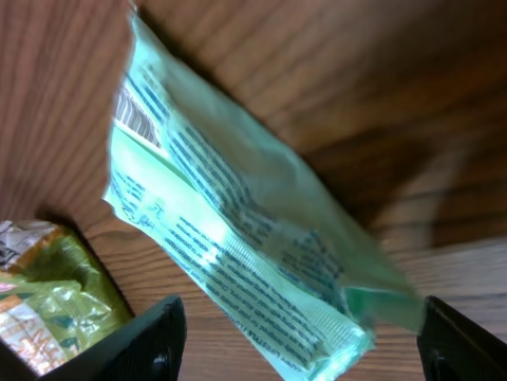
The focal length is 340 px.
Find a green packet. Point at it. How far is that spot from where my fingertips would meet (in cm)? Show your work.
Where the fingertips would meet: at (299, 314), depth ≈ 9.5 cm
Green packet: at (214, 188), depth ≈ 9.8 cm
Ahead = object depth − fingertip depth = 9.8 − 9.5 = 0.3 cm
Right of the fingertips ≈ -2.4 cm
Down from the fingertips ≈ -3.5 cm
Total distance = √(ahead² + right² + down²) = √(0.3² + (-2.4)² + (-3.5)²) = 4.3 cm
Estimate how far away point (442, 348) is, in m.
0.080
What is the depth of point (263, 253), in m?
0.096
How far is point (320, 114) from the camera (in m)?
0.107
